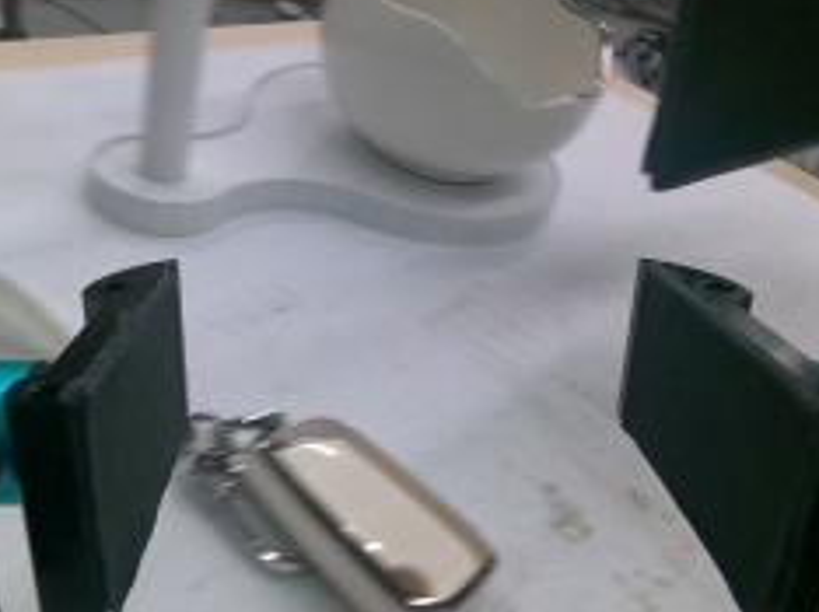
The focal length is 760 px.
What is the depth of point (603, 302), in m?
0.339
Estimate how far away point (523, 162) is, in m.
0.346
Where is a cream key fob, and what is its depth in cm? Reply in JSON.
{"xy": [379, 533], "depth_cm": 18.8}
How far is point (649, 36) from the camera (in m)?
3.141
